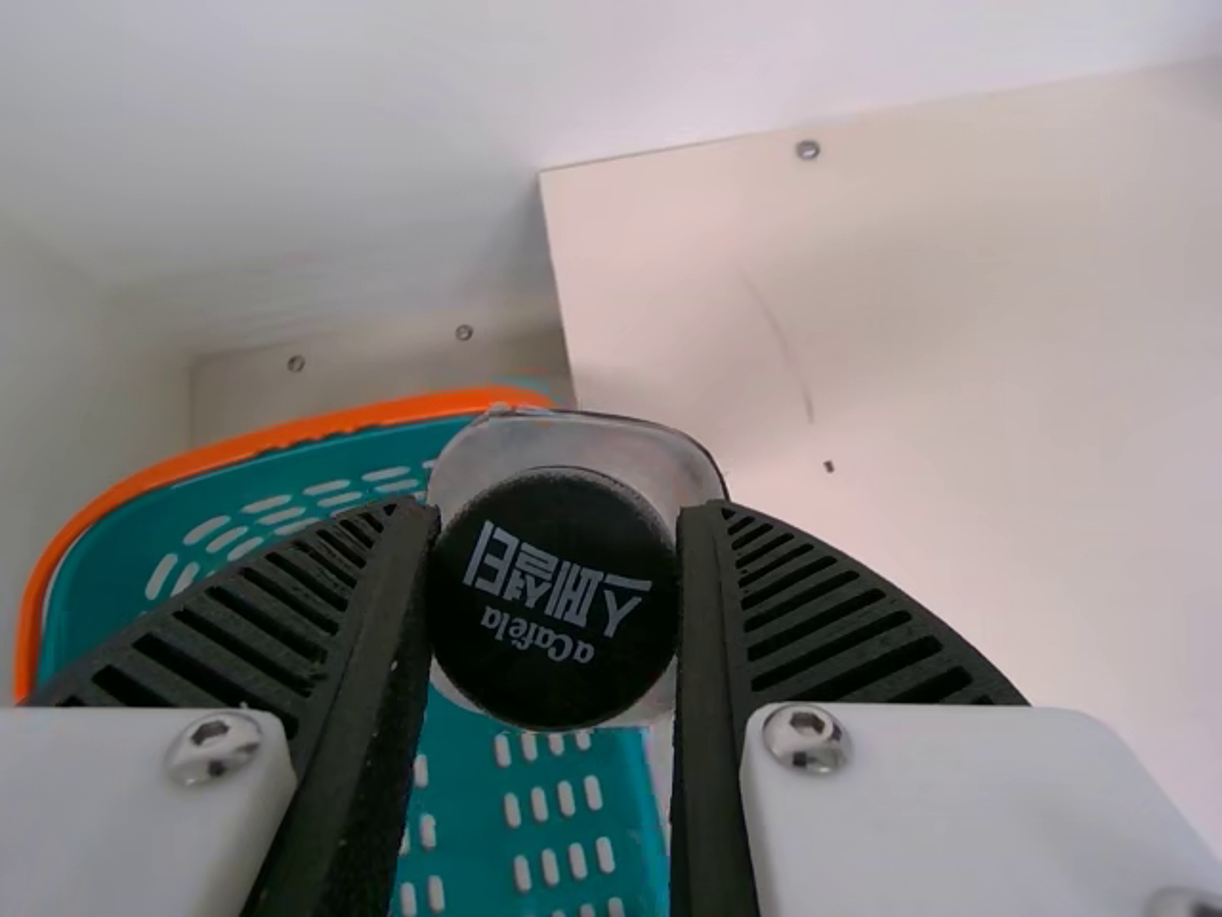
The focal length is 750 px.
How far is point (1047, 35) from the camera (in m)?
0.436
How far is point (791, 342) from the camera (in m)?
0.424
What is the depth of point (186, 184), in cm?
42.9
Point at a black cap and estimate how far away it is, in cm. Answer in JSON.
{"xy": [554, 581], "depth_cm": 11.1}
